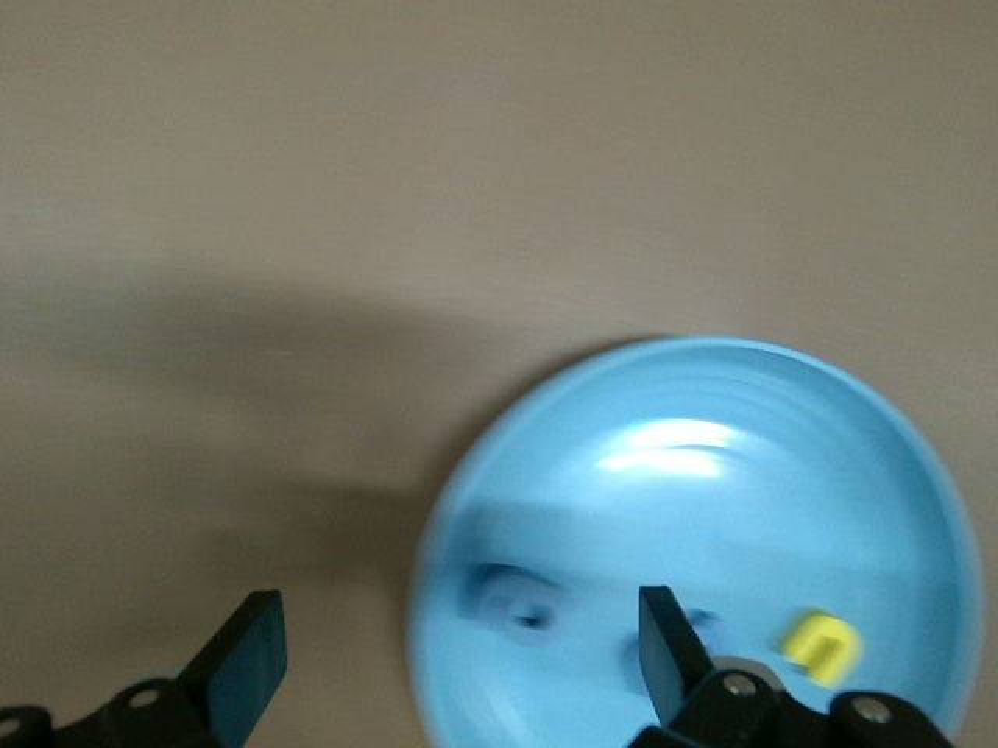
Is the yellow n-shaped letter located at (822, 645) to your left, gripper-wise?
no
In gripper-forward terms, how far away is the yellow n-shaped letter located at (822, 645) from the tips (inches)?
2.1 inches
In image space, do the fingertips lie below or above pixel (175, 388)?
below
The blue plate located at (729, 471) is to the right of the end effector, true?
yes
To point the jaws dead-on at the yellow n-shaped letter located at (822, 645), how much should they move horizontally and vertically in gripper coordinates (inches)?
right 5.2 inches / down 1.9 inches
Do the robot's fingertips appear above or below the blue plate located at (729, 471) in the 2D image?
below
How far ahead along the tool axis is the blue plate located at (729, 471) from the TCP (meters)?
0.061 meters
